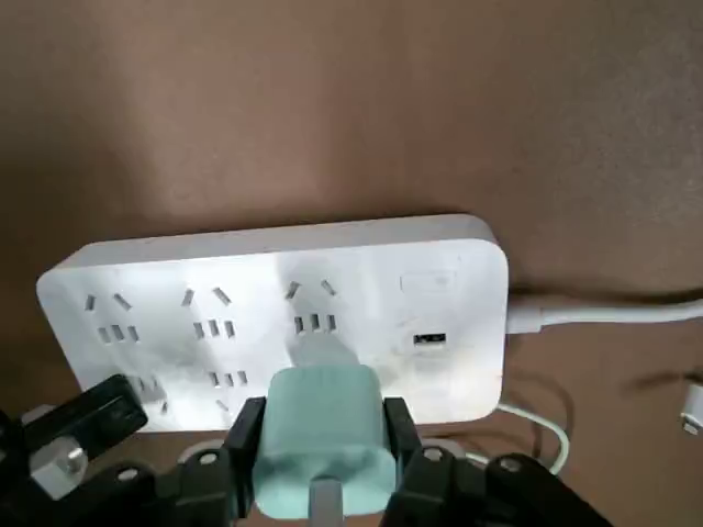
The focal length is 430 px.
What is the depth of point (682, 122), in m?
0.16
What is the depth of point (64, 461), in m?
0.15
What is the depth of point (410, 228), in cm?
16.0
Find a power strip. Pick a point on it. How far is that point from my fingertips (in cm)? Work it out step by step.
Where the fingertips would meet: pixel (329, 414), depth ≈ 15.6 cm
Power strip: pixel (199, 315), depth ≈ 16.5 cm
Ahead = object depth − fingertip depth = 16.5 − 15.6 = 0.9 cm
Right of the fingertips ≈ -5.1 cm
Down from the fingertips ≈ -3.5 cm
Straight-line distance = √(ahead² + right² + down²) = √(0.9² + (-5.1)² + (-3.5)²) = 6.3 cm
